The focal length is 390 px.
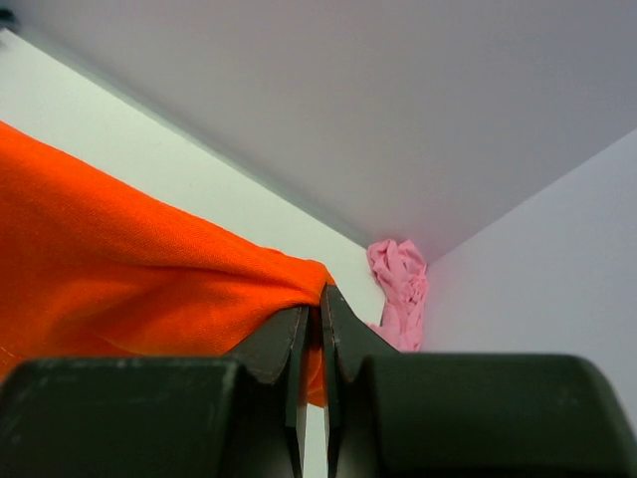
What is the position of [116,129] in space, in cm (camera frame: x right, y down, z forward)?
(-35.8, -19.4, 70.3)

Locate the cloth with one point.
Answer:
(119, 279)

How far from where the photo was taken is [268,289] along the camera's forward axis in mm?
120

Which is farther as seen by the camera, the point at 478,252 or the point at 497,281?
the point at 478,252

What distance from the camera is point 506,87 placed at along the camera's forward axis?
0.540 metres

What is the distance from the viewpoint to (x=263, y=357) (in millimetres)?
79

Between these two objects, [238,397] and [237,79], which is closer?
[238,397]

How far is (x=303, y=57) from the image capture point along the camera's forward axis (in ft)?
1.947

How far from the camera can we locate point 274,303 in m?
0.116

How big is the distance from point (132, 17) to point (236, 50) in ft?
0.589

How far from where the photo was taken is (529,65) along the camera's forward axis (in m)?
0.511

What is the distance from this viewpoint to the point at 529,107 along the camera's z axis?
21.69 inches

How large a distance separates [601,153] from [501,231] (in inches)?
7.50

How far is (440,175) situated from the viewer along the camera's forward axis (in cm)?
68.0

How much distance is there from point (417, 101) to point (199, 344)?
559 millimetres

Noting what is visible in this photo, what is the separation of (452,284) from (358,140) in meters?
0.320

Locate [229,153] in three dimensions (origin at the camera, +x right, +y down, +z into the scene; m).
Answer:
(-0.171, -0.167, 0.783)

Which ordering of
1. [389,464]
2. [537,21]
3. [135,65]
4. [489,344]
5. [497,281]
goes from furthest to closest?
[135,65], [497,281], [489,344], [537,21], [389,464]
